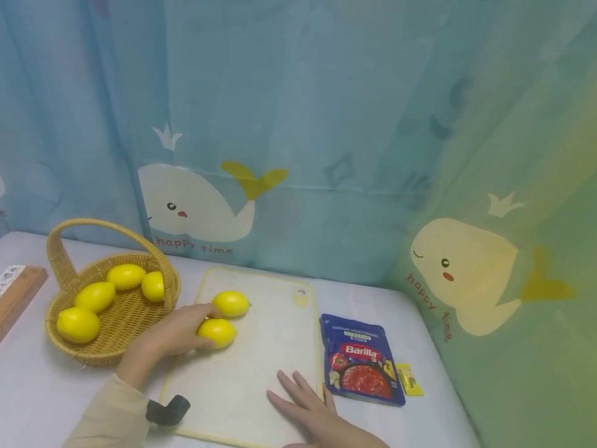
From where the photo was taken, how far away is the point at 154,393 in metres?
0.431

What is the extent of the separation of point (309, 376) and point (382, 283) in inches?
14.61

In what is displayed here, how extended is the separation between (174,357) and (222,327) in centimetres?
9.8

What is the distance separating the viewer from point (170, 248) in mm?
670

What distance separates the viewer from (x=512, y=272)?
56.1 cm

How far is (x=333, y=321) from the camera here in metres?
0.641

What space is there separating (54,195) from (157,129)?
355 millimetres

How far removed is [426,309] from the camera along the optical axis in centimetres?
75.6

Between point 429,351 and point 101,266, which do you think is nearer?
point 101,266

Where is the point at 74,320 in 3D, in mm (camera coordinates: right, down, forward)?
(-363, 176, 427)

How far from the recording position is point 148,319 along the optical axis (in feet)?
1.734

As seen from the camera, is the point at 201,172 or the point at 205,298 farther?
the point at 205,298

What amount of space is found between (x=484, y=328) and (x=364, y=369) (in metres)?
0.223

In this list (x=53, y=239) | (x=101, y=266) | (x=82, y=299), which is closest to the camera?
(x=53, y=239)

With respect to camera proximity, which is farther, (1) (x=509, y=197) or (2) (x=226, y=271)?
(2) (x=226, y=271)

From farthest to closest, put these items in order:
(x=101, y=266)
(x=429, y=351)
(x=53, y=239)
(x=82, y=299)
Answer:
(x=429, y=351) → (x=101, y=266) → (x=82, y=299) → (x=53, y=239)

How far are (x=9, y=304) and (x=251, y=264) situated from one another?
48.8cm

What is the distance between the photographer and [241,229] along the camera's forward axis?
61.6 centimetres

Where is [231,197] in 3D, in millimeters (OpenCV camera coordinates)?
(-127, -56, 544)

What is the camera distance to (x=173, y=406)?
373 millimetres

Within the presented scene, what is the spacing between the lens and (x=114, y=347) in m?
0.468

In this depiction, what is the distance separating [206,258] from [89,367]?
1.098 feet

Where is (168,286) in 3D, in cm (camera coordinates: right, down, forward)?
(-20.4, 11.0, 44.0)
